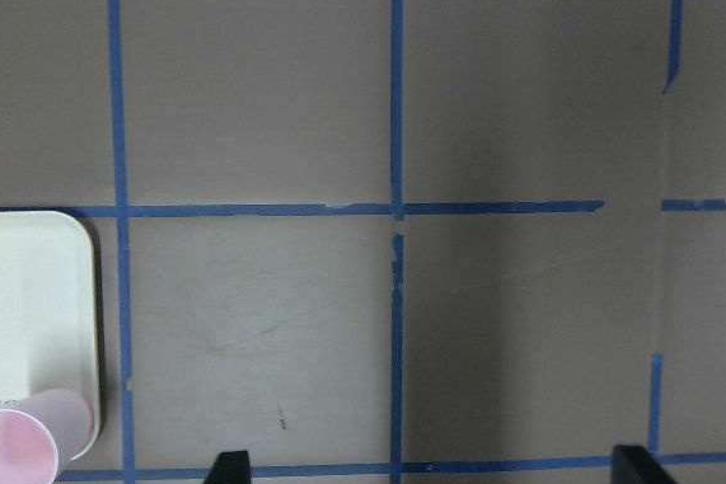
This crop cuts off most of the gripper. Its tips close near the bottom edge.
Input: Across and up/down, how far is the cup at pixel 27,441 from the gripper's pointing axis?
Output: Left: 0.29 metres; down: 0.12 metres.
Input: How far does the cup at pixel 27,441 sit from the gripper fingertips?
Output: 0.42 metres.
